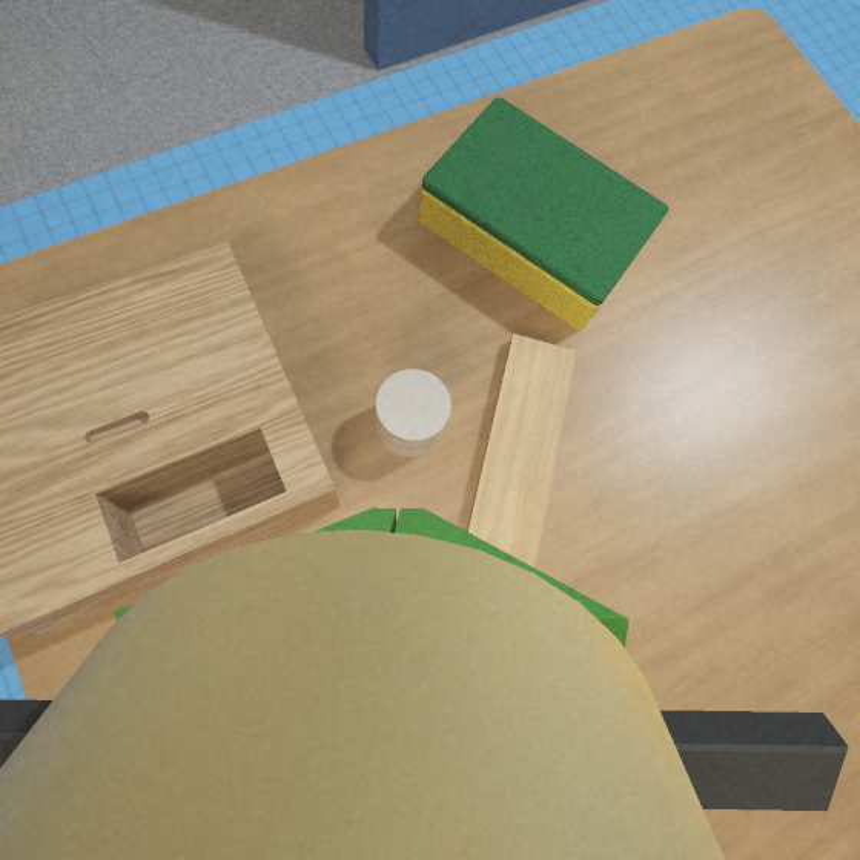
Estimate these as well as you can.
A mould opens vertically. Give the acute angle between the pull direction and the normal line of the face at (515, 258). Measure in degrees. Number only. 89
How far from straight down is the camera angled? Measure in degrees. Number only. 18
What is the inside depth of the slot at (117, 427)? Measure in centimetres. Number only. 0.5
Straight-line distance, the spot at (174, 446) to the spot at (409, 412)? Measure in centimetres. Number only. 8.9
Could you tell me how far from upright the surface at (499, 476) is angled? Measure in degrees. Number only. 90
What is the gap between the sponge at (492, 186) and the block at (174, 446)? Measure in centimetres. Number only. 9.1
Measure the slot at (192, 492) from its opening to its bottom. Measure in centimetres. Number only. 3.2
